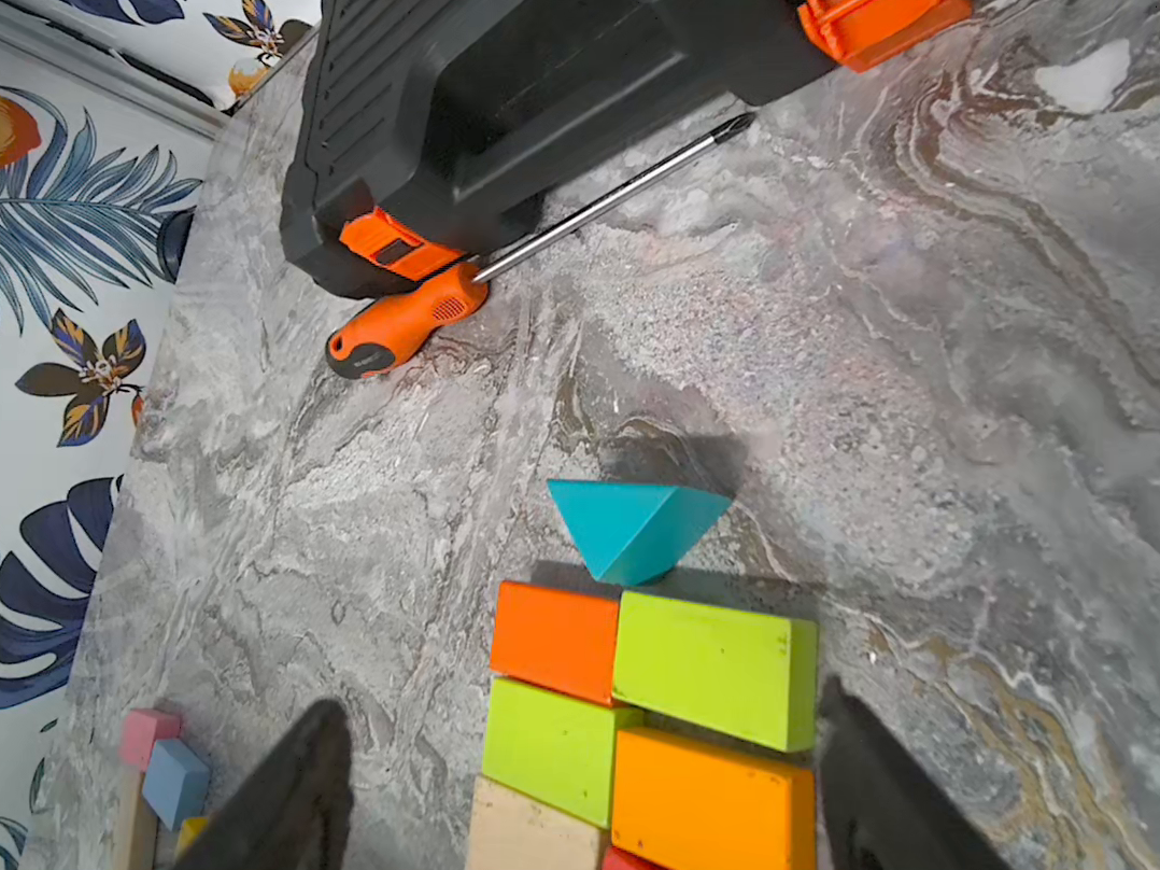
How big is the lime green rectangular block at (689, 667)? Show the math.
Actual size ≈ 6.2 cm
Edge pixels: (615, 655), (816, 689)
Size in the image = √((816 - 615)² + (689 - 655)²) = 204 px
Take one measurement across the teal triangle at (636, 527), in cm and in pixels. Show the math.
Actual size ≈ 3.2 cm
Edge pixels: (634, 583), (639, 484)
Size in the image = √((639 - 634)² + (583 - 484)²) = 99 px
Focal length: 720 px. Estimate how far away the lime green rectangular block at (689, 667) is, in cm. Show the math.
Depth = focal length · actual size / size in the image = 720 · 6.2 / 204 = 21.9 cm
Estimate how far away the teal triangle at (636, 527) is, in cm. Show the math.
Depth = focal length · actual size / size in the image = 720 · 3.2 / 99 = 23.3 cm
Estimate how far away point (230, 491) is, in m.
0.512
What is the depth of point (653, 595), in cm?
24.0
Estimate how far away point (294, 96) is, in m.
0.668
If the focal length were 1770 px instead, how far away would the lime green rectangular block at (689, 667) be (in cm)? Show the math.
Depth = focal length · actual size / size in the image = 1770 · 6.2 / 204 = 53.8 cm
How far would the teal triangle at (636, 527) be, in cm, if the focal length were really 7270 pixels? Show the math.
Depth = focal length · actual size / size in the image = 7270 · 3.2 / 99 = 235.0 cm
